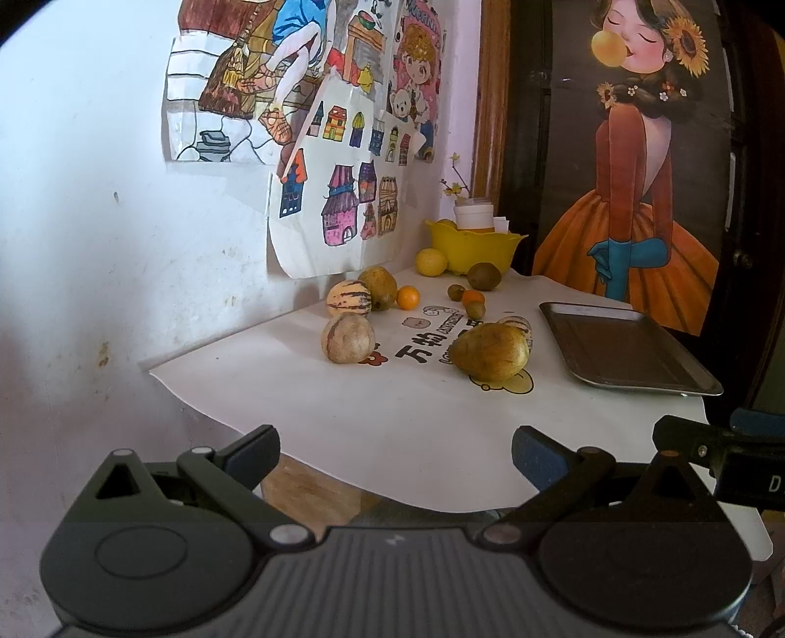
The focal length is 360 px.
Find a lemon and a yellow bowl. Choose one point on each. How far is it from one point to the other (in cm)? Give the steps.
Lemon: at (431, 262), depth ≈ 68.4 cm
Yellow bowl: at (464, 249), depth ≈ 68.3 cm
Difference in the image plane ≈ 7.0 cm
Depth difference = 68.4 − 68.3 = 0.1 cm
Straight-line distance = √(difference in the image plane² + depth difference²) = √(7.0² + 0.1²) = 7.0 cm
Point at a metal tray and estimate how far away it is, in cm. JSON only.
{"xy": [609, 346], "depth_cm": 43.0}
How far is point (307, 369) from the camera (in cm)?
30.5
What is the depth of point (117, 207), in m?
0.200
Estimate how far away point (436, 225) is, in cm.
70.6
